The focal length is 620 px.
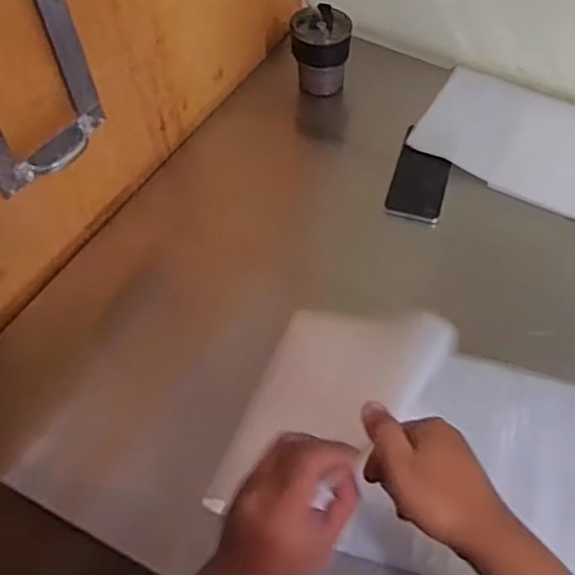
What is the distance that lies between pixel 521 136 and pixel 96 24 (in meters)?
0.562

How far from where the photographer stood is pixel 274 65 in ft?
3.321

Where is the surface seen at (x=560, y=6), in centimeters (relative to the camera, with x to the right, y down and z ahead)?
(40.0, -41.1, 81.5)

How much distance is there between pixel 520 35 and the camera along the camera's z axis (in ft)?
2.860

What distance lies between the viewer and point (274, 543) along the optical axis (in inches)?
16.81

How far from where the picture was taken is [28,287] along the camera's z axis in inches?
29.39

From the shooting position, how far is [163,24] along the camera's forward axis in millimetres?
746

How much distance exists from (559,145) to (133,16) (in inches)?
22.92

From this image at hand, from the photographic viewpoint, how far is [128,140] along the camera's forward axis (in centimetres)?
78.7

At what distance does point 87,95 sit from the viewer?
2.206ft

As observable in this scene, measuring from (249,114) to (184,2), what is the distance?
0.852 ft

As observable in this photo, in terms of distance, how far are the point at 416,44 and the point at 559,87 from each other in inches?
9.40

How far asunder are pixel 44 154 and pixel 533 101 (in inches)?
26.01

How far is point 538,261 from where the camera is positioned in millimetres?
756

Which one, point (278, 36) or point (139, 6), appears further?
point (278, 36)

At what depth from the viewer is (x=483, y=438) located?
61.8 centimetres

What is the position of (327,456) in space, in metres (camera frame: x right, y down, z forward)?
(0.032, 0.110, 0.426)

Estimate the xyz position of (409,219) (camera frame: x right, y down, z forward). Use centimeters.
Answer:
(16.6, -9.3, 79.2)

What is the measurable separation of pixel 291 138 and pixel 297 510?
77.3 centimetres
